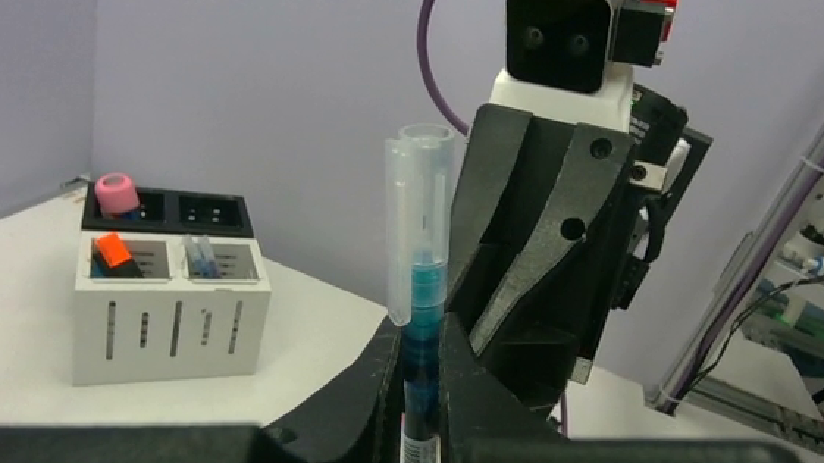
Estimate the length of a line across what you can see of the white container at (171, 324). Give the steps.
Real size ≈ 16.2 cm
Edge pixels: (170, 378), (173, 236)
Apparent size = √((173 - 170)² + (378 - 236)²) = 142 px
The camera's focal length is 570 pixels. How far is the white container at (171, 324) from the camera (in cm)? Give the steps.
Distance = focal length · real size / apparent size = 570 · 16.2 / 142 = 65.0 cm
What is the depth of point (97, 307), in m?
0.563
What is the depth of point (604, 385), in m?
0.886
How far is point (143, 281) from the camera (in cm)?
58.0
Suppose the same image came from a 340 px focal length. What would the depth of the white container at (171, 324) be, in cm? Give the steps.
Distance = focal length · real size / apparent size = 340 · 16.2 / 142 = 38.8 cm
